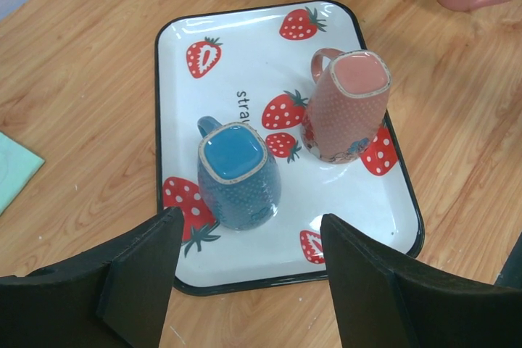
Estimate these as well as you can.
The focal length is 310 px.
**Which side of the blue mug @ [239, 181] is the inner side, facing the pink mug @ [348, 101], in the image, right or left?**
right

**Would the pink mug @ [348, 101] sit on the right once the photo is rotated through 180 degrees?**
no

